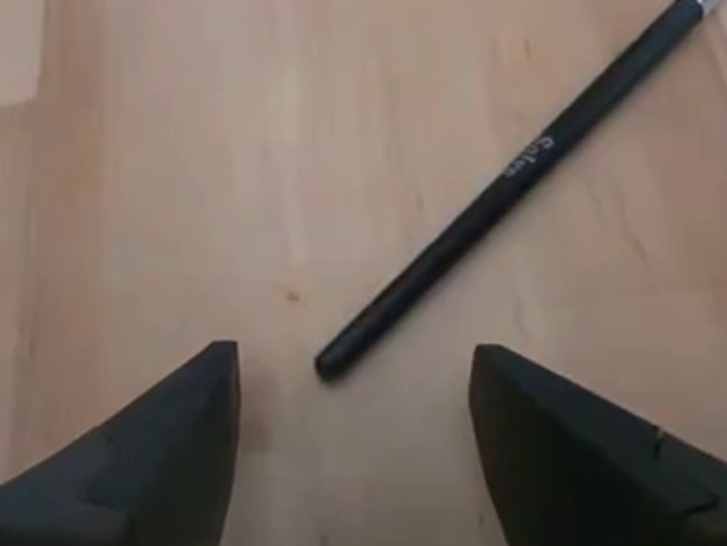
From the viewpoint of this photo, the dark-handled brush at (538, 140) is 13.2 centimetres away.
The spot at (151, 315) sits 11.9 centimetres from the camera.
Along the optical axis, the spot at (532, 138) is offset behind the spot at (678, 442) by 6.0 centimetres.
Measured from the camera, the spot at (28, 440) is 11.0 centimetres away.
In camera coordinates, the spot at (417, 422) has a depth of 11.2 centimetres.
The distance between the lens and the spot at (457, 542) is 10.4 centimetres.
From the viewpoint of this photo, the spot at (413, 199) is 12.9 centimetres away.
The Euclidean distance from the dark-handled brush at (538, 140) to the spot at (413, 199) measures 2.6 centimetres.
